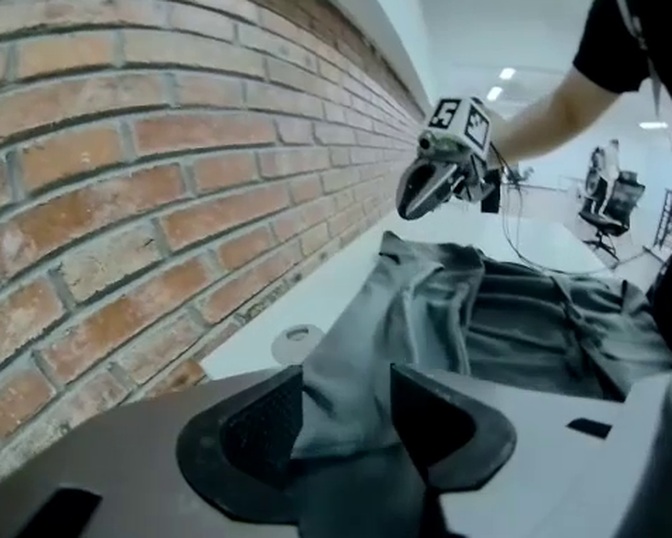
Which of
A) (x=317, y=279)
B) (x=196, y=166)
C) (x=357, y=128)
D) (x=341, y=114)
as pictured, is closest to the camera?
(x=196, y=166)

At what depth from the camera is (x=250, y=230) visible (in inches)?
12.82

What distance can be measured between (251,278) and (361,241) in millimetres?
285

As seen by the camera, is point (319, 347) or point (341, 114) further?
point (341, 114)

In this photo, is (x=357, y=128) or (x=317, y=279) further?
(x=357, y=128)

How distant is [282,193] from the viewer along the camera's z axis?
37.7cm

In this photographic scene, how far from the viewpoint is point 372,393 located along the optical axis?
0.174 meters

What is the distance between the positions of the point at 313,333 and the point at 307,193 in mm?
307

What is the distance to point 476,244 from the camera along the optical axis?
1.423 ft

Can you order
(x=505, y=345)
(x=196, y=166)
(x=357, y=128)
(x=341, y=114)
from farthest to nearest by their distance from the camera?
(x=357, y=128) → (x=341, y=114) → (x=196, y=166) → (x=505, y=345)

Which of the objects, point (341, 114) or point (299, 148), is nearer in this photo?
point (299, 148)

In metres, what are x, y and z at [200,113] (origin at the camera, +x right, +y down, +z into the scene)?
(-0.180, -0.205, 0.216)

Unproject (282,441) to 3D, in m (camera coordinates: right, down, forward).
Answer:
(-0.022, 0.071, 0.073)

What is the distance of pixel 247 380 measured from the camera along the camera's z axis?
0.234 feet

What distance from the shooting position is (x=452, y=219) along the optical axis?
2.014 ft

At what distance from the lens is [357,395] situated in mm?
175

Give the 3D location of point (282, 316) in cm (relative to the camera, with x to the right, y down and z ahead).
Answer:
(-7.7, 6.8, 29.5)

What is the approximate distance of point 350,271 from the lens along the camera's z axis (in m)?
0.388

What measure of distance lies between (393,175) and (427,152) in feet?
2.672

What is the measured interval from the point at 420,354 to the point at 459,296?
97 millimetres

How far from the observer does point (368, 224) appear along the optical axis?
77.6cm

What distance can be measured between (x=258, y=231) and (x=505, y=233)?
1.981ft

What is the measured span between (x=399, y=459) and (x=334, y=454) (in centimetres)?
4.9
